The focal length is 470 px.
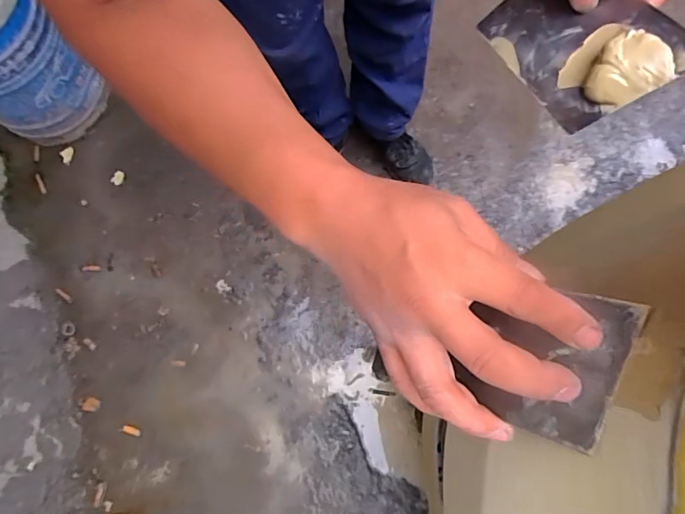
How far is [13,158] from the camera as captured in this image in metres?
1.213

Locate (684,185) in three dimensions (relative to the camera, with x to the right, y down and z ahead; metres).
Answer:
(0.282, -0.060, 0.380)

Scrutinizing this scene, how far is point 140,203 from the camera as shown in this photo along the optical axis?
114.5 centimetres

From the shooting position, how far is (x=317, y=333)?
1.032 meters

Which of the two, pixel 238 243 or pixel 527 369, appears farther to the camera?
pixel 238 243

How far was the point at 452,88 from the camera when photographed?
118.2 cm

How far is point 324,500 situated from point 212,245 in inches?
23.58

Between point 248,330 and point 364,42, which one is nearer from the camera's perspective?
point 364,42

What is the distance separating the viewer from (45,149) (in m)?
1.202

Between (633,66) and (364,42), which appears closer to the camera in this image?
(633,66)

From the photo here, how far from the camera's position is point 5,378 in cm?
107.4

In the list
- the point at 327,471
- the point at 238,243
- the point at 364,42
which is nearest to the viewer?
the point at 364,42

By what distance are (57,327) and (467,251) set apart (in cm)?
115.0

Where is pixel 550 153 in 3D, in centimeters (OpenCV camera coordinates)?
(50.6, -25.5, 111.5)

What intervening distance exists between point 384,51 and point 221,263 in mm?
596

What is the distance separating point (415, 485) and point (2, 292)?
40.18 inches

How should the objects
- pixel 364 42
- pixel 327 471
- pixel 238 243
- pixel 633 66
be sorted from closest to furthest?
1. pixel 633 66
2. pixel 364 42
3. pixel 327 471
4. pixel 238 243

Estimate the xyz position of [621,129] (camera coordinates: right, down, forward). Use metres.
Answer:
(0.686, -0.316, 1.125)

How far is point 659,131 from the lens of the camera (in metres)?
1.131

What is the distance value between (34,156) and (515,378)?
1364 millimetres

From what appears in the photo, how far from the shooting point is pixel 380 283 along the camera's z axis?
0.239m

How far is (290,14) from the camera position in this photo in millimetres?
612

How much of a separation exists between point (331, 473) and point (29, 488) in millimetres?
628
